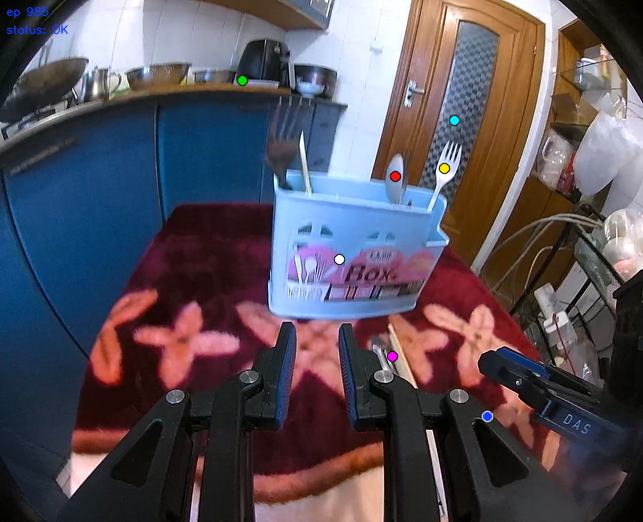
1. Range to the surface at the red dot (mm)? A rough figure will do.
227 millimeters
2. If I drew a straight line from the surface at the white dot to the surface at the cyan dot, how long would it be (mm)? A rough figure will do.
1453 millimeters
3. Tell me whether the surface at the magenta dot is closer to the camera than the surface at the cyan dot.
yes
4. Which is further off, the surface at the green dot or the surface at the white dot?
the surface at the green dot
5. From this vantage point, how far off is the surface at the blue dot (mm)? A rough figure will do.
52 millimeters
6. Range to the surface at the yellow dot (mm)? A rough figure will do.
259 millimeters
